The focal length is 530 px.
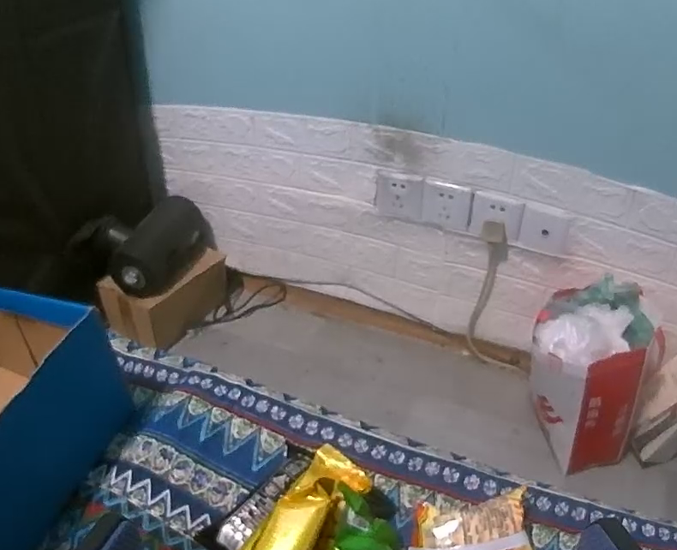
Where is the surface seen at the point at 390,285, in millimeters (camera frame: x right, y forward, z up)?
(101, 1035, -20)

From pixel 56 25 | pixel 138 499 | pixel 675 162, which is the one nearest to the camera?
pixel 138 499

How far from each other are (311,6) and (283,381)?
671 millimetres

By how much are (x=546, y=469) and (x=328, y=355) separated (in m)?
0.461

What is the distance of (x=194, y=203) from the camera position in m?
1.143

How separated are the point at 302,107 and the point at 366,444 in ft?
2.255

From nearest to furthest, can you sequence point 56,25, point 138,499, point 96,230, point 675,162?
1. point 138,499
2. point 675,162
3. point 56,25
4. point 96,230

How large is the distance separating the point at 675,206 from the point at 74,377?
2.666 ft

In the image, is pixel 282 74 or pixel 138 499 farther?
pixel 282 74

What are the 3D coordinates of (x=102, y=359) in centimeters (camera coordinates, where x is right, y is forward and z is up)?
(-18.6, 38.2, -6.0)

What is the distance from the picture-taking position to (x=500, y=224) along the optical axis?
85.9cm

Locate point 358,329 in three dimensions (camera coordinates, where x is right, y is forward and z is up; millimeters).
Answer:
(41, 1076, -111)

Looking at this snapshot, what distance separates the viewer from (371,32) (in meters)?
0.786

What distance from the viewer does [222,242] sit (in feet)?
3.833

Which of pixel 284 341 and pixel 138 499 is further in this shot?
pixel 284 341

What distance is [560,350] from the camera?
0.682 metres

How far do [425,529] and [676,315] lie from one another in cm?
70.7

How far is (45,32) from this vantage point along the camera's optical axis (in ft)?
2.451

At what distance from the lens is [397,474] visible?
36.7cm

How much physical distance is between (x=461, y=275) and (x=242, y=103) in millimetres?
520

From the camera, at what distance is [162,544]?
1.053 feet

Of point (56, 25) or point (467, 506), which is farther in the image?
point (56, 25)

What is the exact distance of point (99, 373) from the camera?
0.382 m
